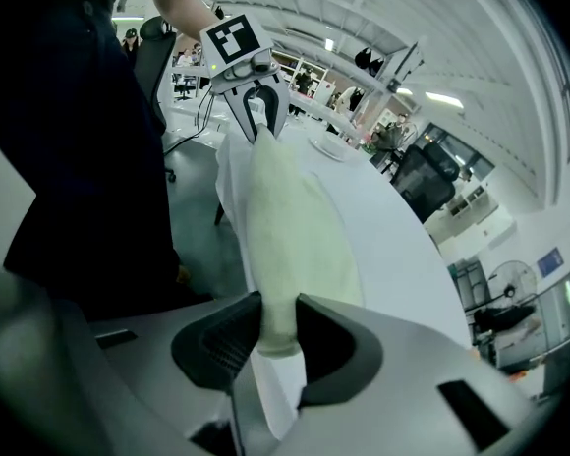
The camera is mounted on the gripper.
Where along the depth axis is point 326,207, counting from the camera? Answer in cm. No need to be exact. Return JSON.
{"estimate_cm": 26}

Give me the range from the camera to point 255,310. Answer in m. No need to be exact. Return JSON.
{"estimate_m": 0.09}

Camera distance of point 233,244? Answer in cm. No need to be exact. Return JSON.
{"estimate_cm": 95}

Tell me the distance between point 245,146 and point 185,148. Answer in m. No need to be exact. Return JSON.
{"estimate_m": 1.48}

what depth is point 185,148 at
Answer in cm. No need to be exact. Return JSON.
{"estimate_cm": 124}

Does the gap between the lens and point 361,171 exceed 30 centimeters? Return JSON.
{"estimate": true}

